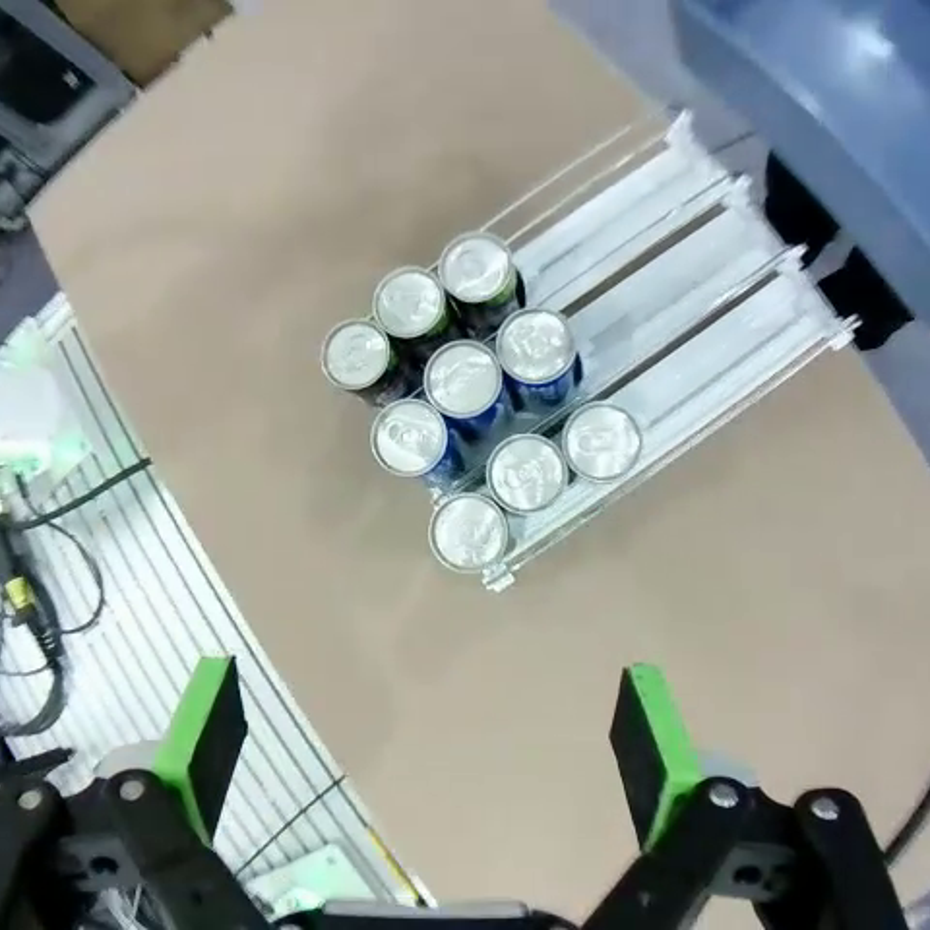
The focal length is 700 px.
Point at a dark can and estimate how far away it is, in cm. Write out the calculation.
Position in the image: (481, 279)
Edge pixels: (452, 298), (512, 263)
Size in the image = sqrt((512 - 452)^2 + (298 - 263)^2) = 69 px
Actual size: about 4.9 cm
Distance from the camera = focal length * actual size / size in the image = 700 * 4.9 / 69 = 49.7 cm
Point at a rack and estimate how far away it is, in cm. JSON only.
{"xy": [692, 310], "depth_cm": 54.4}
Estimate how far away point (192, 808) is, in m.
0.100
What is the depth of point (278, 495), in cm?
63.2
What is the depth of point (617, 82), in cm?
56.3
